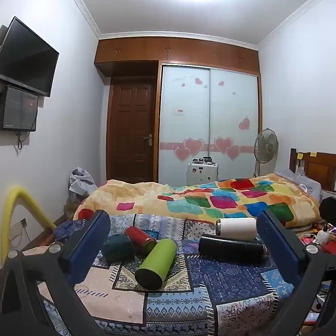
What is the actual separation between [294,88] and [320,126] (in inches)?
23.99

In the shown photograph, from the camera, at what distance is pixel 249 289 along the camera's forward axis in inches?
11.85

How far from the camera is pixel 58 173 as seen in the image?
160.9 centimetres

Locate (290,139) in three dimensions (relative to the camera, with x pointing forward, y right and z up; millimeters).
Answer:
(1666, 1405, 325)

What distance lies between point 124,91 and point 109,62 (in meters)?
0.718

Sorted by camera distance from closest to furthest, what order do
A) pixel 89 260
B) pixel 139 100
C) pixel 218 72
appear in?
pixel 89 260 → pixel 218 72 → pixel 139 100

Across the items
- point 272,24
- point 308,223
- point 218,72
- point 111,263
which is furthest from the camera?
point 218,72

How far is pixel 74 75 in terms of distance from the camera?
1.693m

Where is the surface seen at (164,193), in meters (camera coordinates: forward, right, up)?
(1.225, -0.024, -0.179)

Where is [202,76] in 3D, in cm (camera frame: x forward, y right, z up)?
(226.5, 47.0, 132.1)

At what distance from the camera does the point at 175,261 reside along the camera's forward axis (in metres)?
0.450

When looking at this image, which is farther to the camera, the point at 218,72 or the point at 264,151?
the point at 218,72

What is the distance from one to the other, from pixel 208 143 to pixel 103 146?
5.912 ft

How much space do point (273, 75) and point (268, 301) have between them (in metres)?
2.545

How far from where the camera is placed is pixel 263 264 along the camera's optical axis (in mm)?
392

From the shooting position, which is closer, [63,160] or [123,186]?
[123,186]

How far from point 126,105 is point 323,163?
2968mm

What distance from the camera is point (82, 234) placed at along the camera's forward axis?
3.48 inches

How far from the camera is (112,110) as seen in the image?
9.581 feet

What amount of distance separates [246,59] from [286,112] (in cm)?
116.9

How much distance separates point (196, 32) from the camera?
2.024 meters

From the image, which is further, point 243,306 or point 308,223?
point 308,223

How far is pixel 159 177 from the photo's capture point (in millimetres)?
2462
